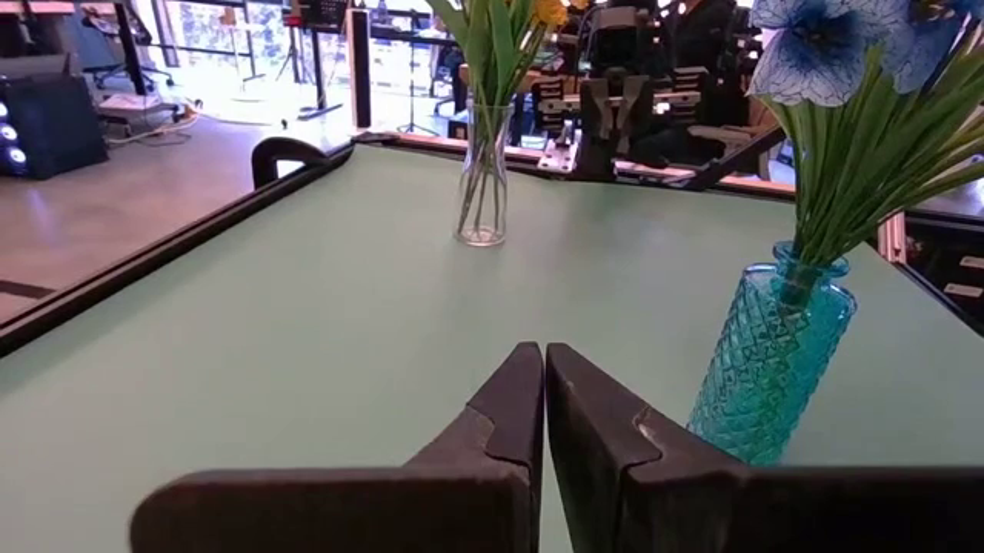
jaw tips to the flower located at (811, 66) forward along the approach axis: 3.4 inches
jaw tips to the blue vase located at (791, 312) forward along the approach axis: 4.9 inches
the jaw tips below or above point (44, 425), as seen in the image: above
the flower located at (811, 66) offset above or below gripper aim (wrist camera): up 2.6 inches
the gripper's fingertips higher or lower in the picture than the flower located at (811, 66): lower
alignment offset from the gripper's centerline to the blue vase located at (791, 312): right 5.2 inches, down 1.6 inches
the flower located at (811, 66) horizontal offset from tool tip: right 3.8 inches
